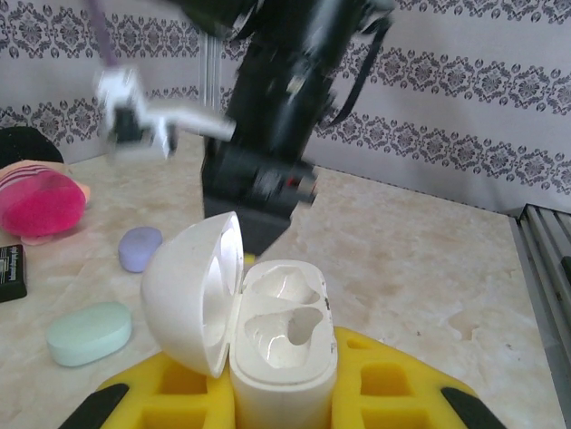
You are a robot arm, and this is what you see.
Question: The open charging case at pixel 285,315 is how far from the camera?
Answer: 0.074 m

Question: Checking: how far is the spot at pixel 275,30 from the open charging case at pixel 285,315?
Answer: 0.171 m

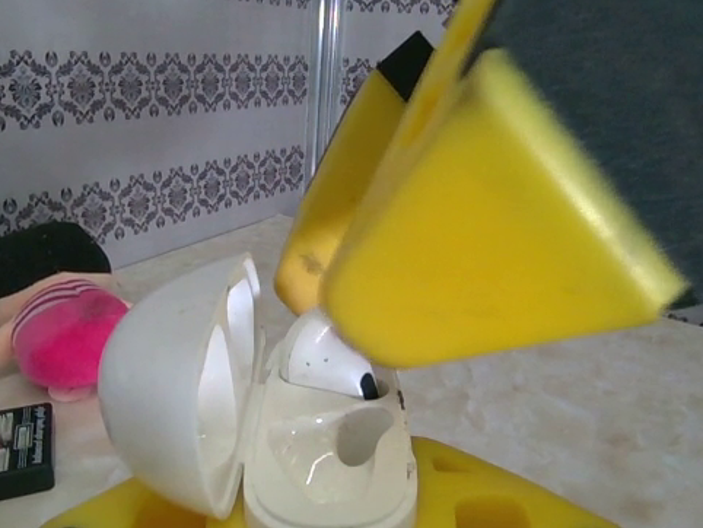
Question: The earbud at pixel 324,356 is how far from the camera?
Answer: 0.082 m

Question: Checking: how far is the spot at pixel 362,253 from the earbud at pixel 324,356?
Answer: 0.020 m

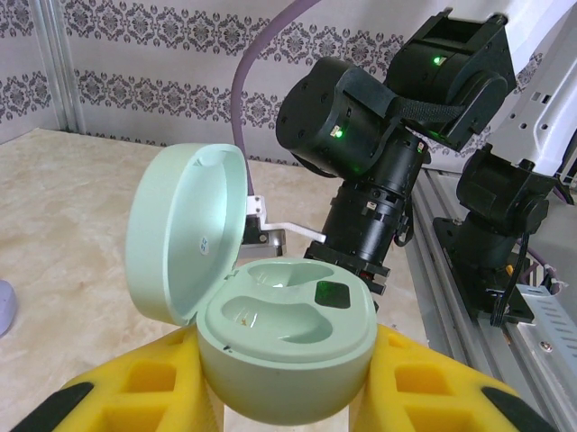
Question: The open case at pixel 288,328 is how far from the camera?
Answer: 0.080 m

Question: Checking: how far is the spot at pixel 364,216 from the open case at pixel 288,328?
Answer: 0.200 m

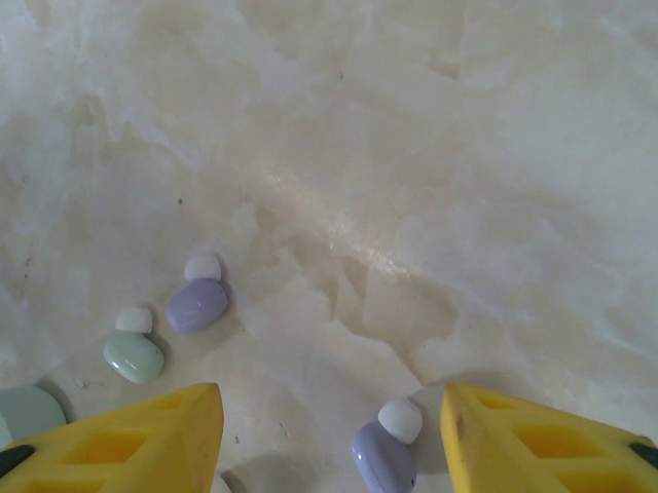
Question: The spot at pixel 154,188 is how far from the camera?
Answer: 0.155 m

Question: Checking: how far is the spot at pixel 154,188 from the mint case at pixel 22,412?
Answer: 0.095 m

